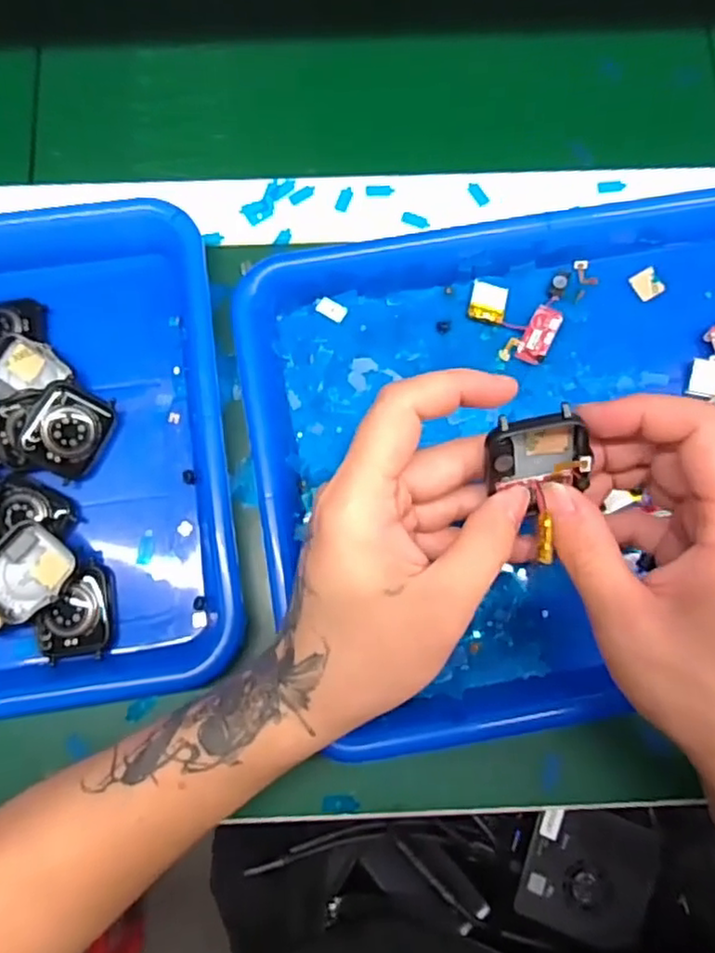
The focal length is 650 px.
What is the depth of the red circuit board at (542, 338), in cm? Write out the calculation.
Opposite edges: (553, 307), (525, 363)
Physical span ≈ 3.3 cm
Span in the image = √((553 − 525)² + (363 − 307)²) = 63 px
Depth = focal length × physical span / span in the image = 650 × 3.3 / 63 = 34.0 cm
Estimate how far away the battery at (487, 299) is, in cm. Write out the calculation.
Opposite edges: (491, 284), (483, 322)
Physical span ≈ 2.1 cm
Span in the image = √((491 − 483)² + (322 − 284)²) = 39 px
Depth = focal length × physical span / span in the image = 650 × 2.1 / 39 = 35.0 cm
